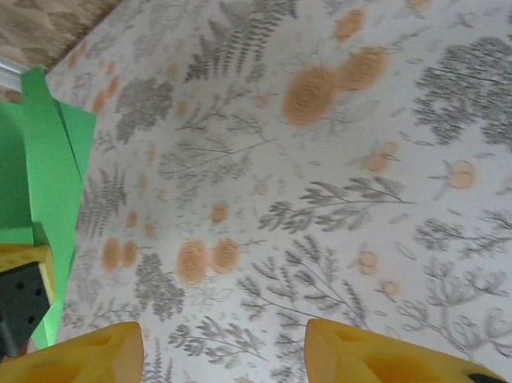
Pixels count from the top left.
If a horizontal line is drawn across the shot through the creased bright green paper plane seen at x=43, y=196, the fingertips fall below it.
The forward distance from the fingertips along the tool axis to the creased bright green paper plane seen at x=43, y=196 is 15.7 centimetres.
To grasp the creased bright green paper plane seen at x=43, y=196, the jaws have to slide left.
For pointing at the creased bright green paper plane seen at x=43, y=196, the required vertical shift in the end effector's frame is down.
